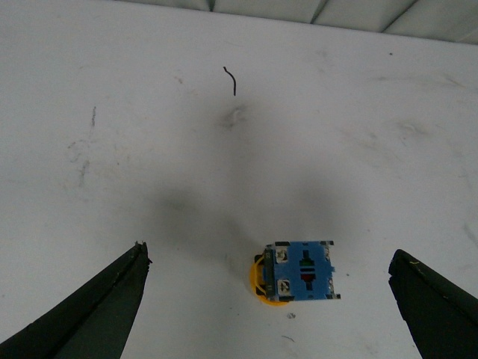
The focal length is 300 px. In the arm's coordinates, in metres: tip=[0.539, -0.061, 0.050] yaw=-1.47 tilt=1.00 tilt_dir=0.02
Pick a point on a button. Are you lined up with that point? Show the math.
Button: pixel (299, 271)
Going straight down, the gripper lands at: (227, 291)
Error right in the picture ≈ 0.028 m
Error up in the picture ≈ 0.002 m
Picture right, in the arm's axes = (cos(yaw), sin(yaw)) = (cos(-1.47), sin(-1.47)) = (0.101, -0.995)
Picture up, in the arm's axes = (-sin(yaw), cos(yaw)) = (0.995, 0.101)
Move = error right · picture right + error up · picture up = 0.028 · (0.101, -0.995) + 0.002 · (0.995, 0.101) = (0.005, -0.028) m
Goal = tip + move = (0.539, -0.061) + (0.005, -0.028) = (0.544, -0.089) m
Distance to move = √(0.005² + (-0.028)²) = 0.028 m
Lined up (within 0.02 m)? 0.028 ≥ 0.02, so no
